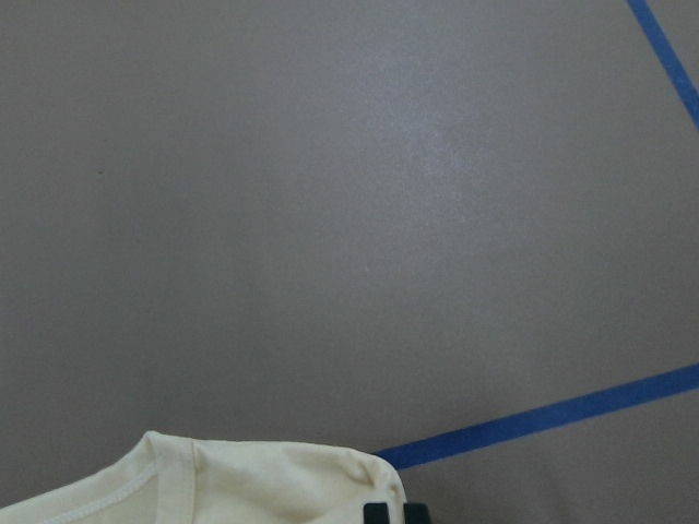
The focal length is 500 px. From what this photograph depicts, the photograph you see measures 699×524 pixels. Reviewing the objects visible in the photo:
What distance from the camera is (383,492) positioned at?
218 mm

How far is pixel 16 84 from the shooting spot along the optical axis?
1.030 ft

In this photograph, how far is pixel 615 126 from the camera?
0.880 feet

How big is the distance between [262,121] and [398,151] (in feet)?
0.26

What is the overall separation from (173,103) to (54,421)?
18.4cm

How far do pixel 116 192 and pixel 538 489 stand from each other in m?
0.26

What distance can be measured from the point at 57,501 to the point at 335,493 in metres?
0.13

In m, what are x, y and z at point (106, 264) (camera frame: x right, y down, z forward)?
(-0.130, 0.002, 0.269)

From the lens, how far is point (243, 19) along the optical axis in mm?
314

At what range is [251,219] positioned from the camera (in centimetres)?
26.9

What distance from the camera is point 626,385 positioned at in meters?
0.23

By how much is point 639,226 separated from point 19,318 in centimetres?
32.0

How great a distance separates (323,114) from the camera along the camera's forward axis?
0.29 m

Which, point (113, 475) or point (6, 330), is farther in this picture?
point (6, 330)

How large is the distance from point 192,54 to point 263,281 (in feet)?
0.51

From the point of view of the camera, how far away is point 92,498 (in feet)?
0.76

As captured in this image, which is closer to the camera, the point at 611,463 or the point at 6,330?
the point at 611,463

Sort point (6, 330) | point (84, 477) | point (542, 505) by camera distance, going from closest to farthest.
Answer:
point (542, 505), point (84, 477), point (6, 330)

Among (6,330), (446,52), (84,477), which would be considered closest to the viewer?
(84,477)

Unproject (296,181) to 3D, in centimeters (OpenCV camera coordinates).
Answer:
(-3.0, -4.3, 27.4)

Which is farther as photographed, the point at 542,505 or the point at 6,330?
the point at 6,330

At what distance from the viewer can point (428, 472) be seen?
0.733ft

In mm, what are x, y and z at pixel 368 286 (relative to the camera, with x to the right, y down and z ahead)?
(9, 13, 252)
